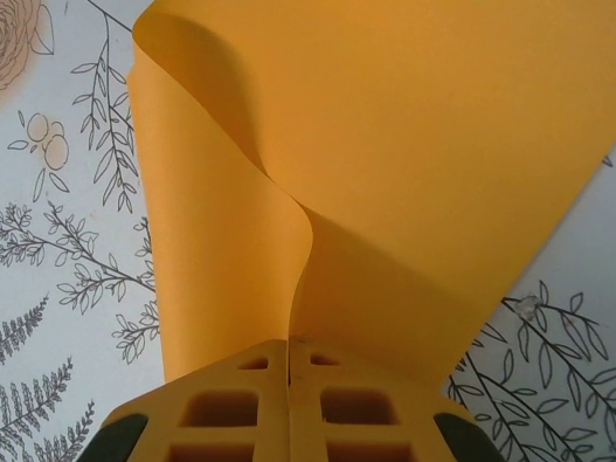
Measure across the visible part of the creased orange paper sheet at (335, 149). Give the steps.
Physical size: about 9.6 cm
Endpoints: (139, 149), (608, 149)
Apparent size = 608 - 139 = 469 px
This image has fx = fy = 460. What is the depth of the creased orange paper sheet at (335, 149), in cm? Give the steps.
Depth = focal length * physical size / apparent size = 460 * 9.6 / 469 = 9.4 cm
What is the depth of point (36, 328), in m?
0.125
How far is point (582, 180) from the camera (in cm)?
7.8
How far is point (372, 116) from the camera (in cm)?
9.0
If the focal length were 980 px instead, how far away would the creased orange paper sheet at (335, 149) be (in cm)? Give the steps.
Depth = focal length * physical size / apparent size = 980 * 9.6 / 469 = 20.1 cm
